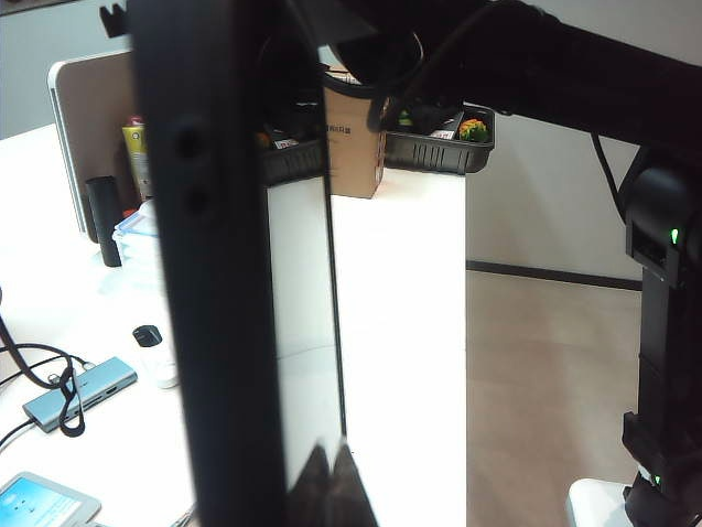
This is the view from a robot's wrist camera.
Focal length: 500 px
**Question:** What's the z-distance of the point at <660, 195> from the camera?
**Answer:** 12.8 in.

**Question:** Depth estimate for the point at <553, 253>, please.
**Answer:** 92.7 in.

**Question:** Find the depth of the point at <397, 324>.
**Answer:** 32.3 in.

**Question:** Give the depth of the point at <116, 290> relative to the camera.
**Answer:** 34.4 in.

